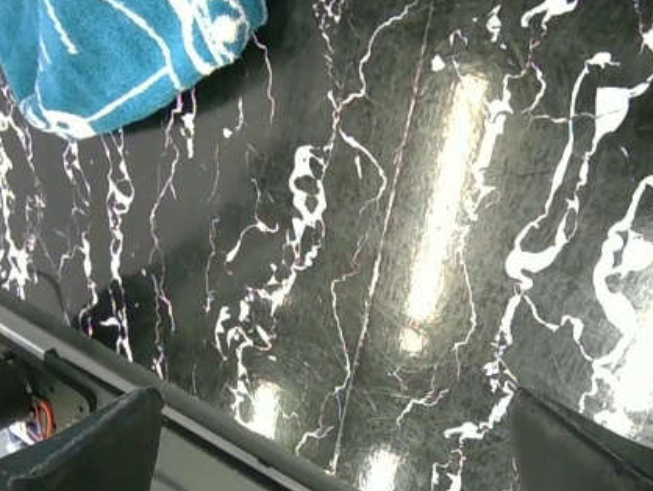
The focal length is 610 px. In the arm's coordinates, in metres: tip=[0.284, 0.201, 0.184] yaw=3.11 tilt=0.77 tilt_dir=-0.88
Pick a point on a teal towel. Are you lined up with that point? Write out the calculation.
Teal towel: pixel (103, 25)
Where the gripper would land if lowered straight down: (535, 262)
Gap right in the picture ≈ -0.216 m
Gap up in the picture ≈ 0.112 m
Picture right, in the arm's axes = (cos(yaw), sin(yaw)) = (cos(3.11), sin(3.11)) = (-1.000, 0.032)
Picture up, in the arm's axes = (-sin(yaw), cos(yaw)) = (-0.032, -1.000)
Move = gap right × picture right + gap up × picture up = -0.216 × (-1.000, 0.032) + 0.112 × (-0.032, -1.000) = (0.212, -0.119) m
Target = tip + move = (0.284, 0.201) + (0.212, -0.119) = (0.496, 0.082) m
Distance to move = √(0.212² + (-0.119)²) = 0.243 m
Lined up (within 0.02 m)? 0.243 ≥ 0.02, so no
